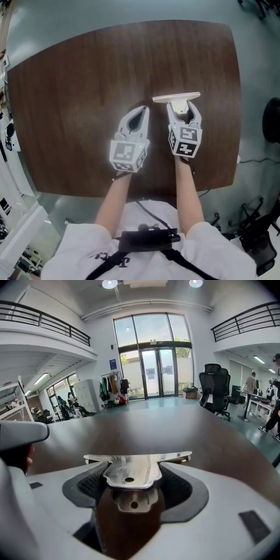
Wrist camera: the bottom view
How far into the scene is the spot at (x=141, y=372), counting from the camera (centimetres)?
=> That's 374.0 centimetres.
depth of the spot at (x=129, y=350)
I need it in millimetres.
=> 3237 millimetres.
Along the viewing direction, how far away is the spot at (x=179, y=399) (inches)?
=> Approximately 144.2 inches.
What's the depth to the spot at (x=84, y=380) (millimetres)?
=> Roughly 3173 millimetres.
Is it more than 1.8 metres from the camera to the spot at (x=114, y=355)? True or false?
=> true
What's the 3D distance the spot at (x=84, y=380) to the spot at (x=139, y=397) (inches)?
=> Looks like 112.6 inches.
